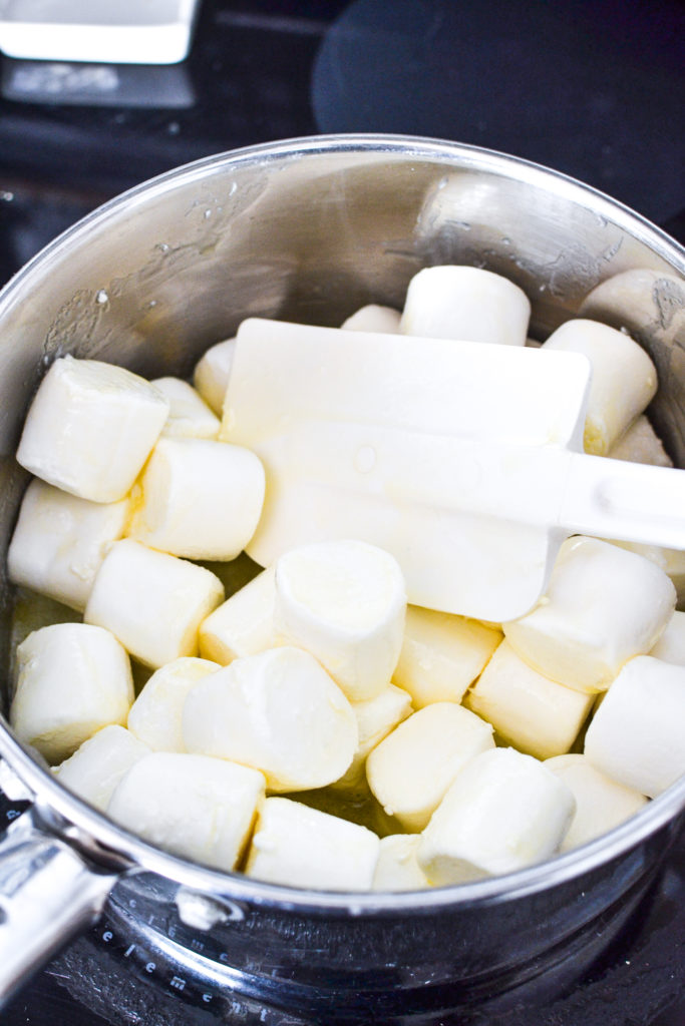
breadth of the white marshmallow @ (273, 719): 28 millimeters
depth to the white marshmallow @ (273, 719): 290 millimeters
